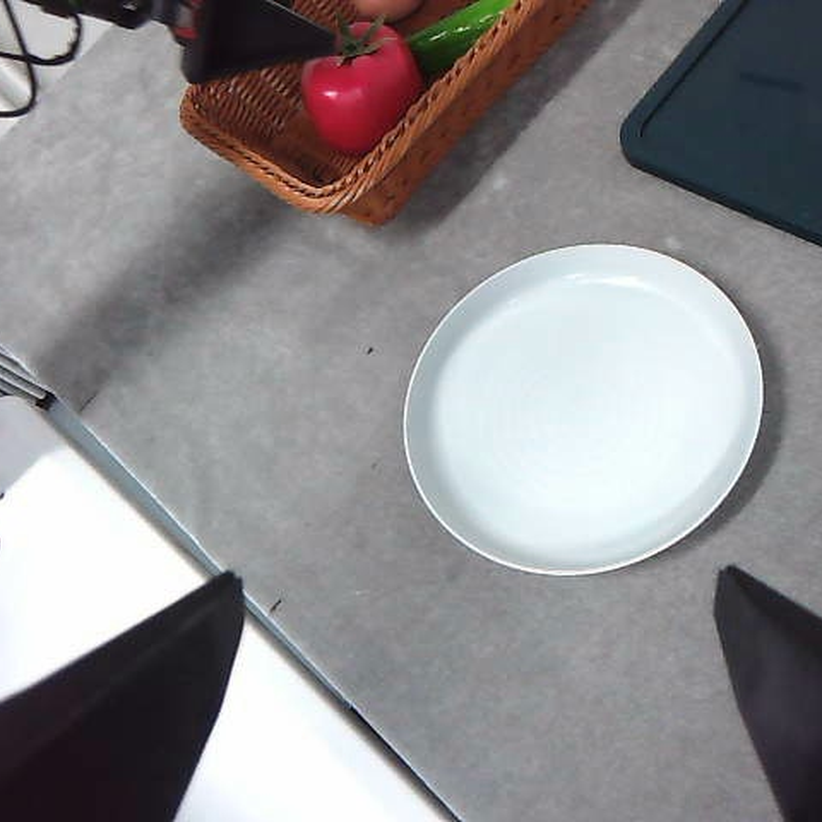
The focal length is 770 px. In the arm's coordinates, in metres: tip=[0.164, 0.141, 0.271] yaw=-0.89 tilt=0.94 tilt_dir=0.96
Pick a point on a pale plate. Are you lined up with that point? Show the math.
Pale plate: at (584, 406)
Where the gripper would land, going straight down: (685, 755)
Offset right in the picture ≈ -0.030 m
Offset up in the picture ≈ 0.167 m
Picture right, in the arm's axes = (cos(yaw), sin(yaw)) = (cos(-0.89), sin(-0.89)) = (0.629, -0.777)
Picture up, in the arm's axes = (-sin(yaw), cos(yaw)) = (0.777, 0.629)
Move = offset right * picture right + offset up * picture up = -0.030 * (0.629, -0.777) + 0.167 * (0.777, 0.629) = (0.111, 0.128) m
New position = tip + move = (0.164, 0.141) + (0.111, 0.128) = (0.275, 0.269) m
Length of the move = sqrt(0.111^2 + 0.128^2) = 0.169 m
Lined up (within 0.02 m)? 0.169 >= 0.02, so no
